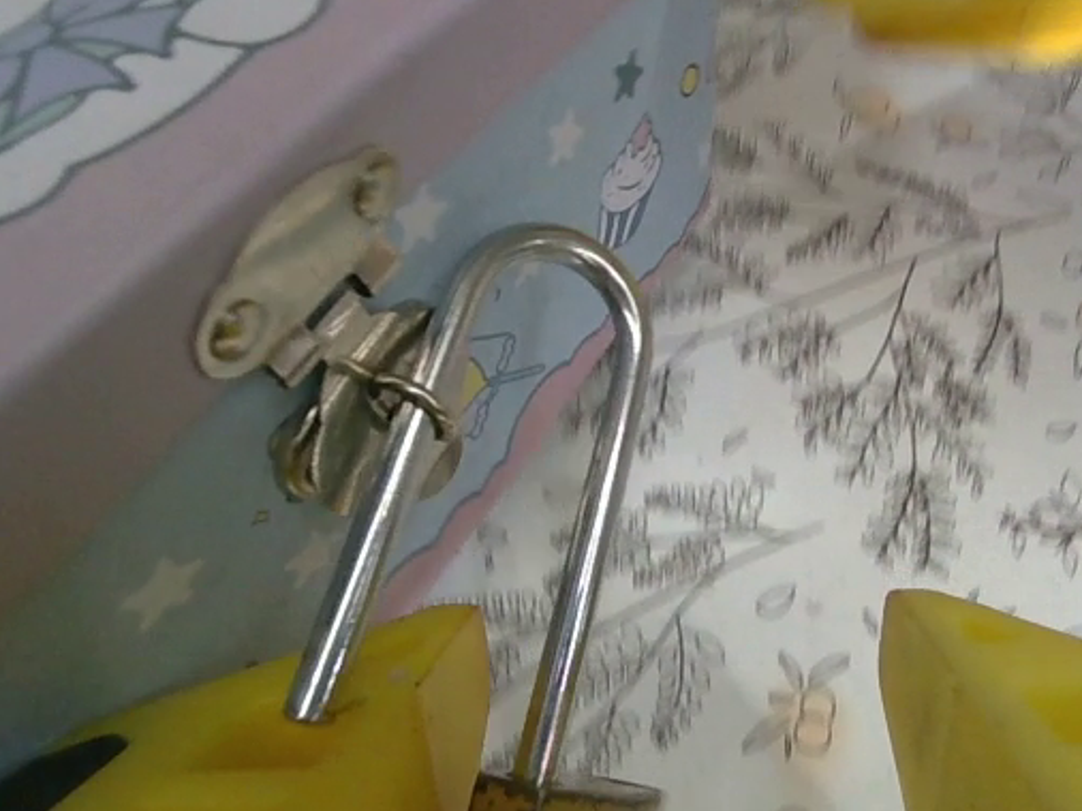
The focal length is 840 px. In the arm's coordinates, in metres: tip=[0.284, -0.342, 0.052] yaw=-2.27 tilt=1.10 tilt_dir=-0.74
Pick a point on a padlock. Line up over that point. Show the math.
Padlock: pixel (595, 525)
Where the gripper would land: (666, 702)
Error right in the image ~ -0.010 m
Error up in the image ~ 0.012 m
Image right, in the arm's axes = (cos(yaw), sin(yaw)) = (cos(-2.27), sin(-2.27)) = (-0.644, -0.765)
Image up, in the arm's axes = (-sin(yaw), cos(yaw)) = (0.765, -0.644)
Move = error right * image right + error up * image up = -0.010 * (-0.644, -0.765) + 0.012 * (0.765, -0.644) = (0.016, 0.000) m
Goal = tip + move = (0.284, -0.342) + (0.016, 0.000) = (0.300, -0.342) m
Length of the move = sqrt(0.016**2 + 0.000**2) = 0.016 m
Already lined up (within 0.02 m)? 0.016 < 0.02, so yes
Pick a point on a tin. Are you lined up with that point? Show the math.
Tin: pixel (405, 97)
Where the gripper would land: (666, 702)
Error right in the image ~ -0.027 m
Error up in the image ~ 0.029 m
Image right, in the arm's axes = (cos(yaw), sin(yaw)) = (cos(-2.27), sin(-2.27)) = (-0.644, -0.765)
Image up, in the arm's axes = (-sin(yaw), cos(yaw)) = (0.765, -0.644)
Move = error right * image right + error up * image up = -0.027 * (-0.644, -0.765) + 0.029 * (0.765, -0.644) = (0.040, 0.002) m
Goal = tip + move = (0.284, -0.342) + (0.040, 0.002) = (0.324, -0.340) m
Length of the move = sqrt(0.040**2 + 0.002**2) = 0.040 m
Lined up (within 0.02 m)? 0.040 >= 0.02, so no
